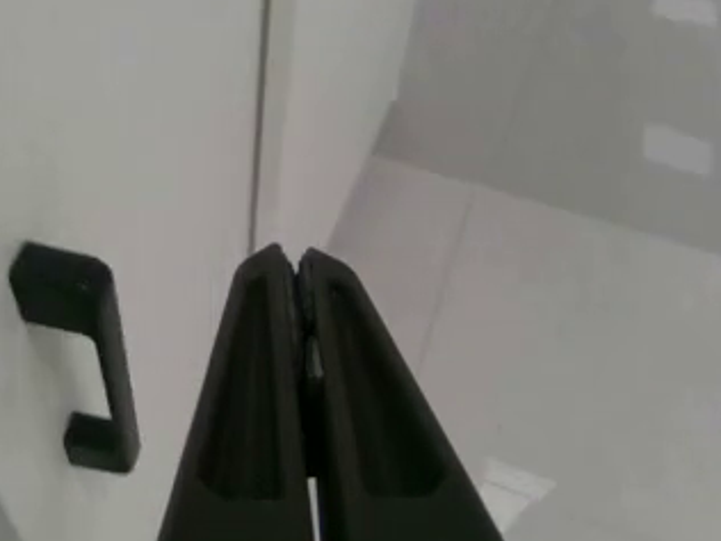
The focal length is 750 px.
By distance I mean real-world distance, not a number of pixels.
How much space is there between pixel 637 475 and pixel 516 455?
13.2cm

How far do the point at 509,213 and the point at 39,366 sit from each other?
975mm

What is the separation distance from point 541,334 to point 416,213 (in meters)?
0.24

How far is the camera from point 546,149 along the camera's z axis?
3.664ft

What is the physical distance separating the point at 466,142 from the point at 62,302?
1041 mm

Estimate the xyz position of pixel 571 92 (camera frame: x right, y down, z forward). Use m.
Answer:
(0.280, -0.238, 1.065)

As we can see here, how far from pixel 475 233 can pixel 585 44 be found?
0.924ft

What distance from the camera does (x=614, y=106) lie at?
1.07 metres

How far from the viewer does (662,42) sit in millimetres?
1005

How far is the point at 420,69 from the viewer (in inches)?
44.40

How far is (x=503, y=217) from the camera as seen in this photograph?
1091 millimetres

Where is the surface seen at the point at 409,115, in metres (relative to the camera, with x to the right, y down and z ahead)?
(0.072, -0.234, 1.166)

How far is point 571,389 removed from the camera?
92.7 centimetres

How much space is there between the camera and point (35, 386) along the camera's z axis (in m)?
0.17

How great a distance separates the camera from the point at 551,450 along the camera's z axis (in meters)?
0.87

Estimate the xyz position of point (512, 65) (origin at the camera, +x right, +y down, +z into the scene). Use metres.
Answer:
(0.203, -0.278, 1.064)

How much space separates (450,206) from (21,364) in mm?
968

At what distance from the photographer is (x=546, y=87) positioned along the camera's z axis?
42.06 inches

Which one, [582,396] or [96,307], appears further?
[582,396]

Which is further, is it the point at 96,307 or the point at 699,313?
the point at 699,313
